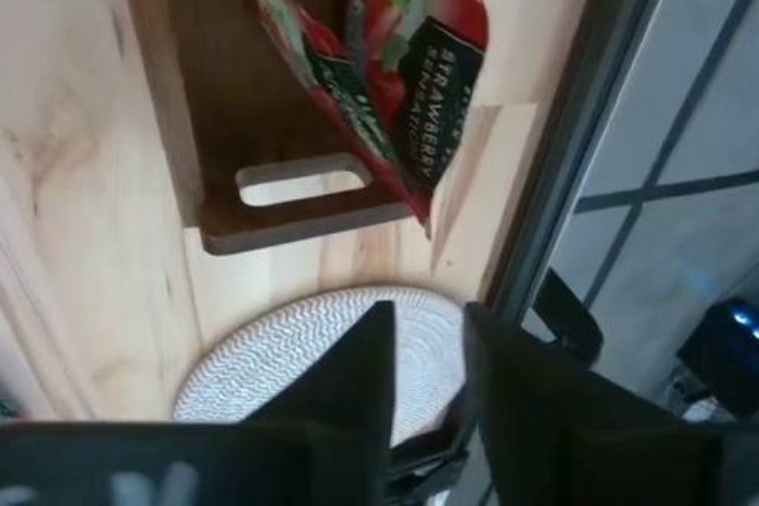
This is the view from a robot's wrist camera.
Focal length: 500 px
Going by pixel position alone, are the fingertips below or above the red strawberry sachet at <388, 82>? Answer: below
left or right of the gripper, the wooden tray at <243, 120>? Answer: left
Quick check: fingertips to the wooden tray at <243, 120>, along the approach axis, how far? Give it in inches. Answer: 3.6 in
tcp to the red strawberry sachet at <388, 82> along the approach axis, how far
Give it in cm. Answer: 4.9 cm
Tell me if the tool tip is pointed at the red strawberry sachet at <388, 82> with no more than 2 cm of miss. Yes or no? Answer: no
